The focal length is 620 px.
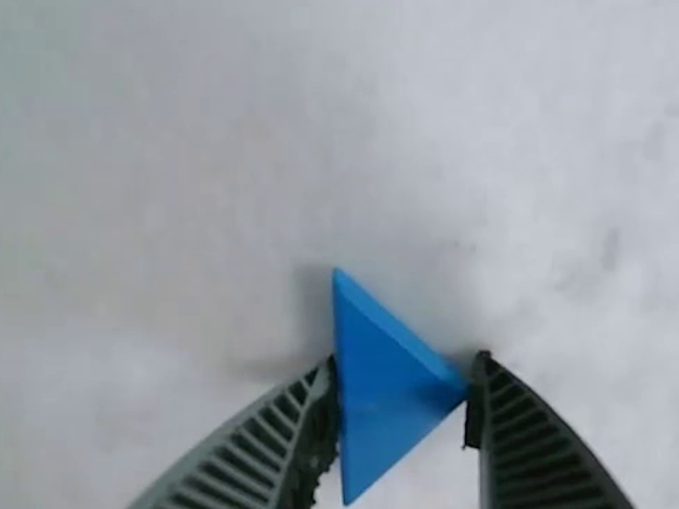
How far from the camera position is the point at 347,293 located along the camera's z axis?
0.11m

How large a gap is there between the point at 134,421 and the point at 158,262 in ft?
0.11

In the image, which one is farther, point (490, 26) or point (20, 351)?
point (20, 351)

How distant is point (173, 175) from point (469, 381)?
0.06 meters

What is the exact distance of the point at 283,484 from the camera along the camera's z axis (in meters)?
0.09

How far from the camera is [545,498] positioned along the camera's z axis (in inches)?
3.31

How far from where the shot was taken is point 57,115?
0.354 ft

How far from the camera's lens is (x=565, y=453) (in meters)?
0.09

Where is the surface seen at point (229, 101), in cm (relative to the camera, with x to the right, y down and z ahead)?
(-1.8, -2.5, 10.6)

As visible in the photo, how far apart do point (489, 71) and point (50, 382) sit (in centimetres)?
9.9

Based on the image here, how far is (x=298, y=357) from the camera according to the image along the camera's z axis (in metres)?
0.12

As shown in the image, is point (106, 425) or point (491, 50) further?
point (106, 425)

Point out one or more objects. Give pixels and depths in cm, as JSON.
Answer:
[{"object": "small light-blue triangular tile", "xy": [380, 397], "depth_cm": 11.1}]

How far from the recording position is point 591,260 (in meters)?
0.11

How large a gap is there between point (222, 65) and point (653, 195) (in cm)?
7.6

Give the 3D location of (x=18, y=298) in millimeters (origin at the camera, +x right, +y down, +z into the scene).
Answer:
(-58, 8, 118)

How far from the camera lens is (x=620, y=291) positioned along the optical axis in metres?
0.11
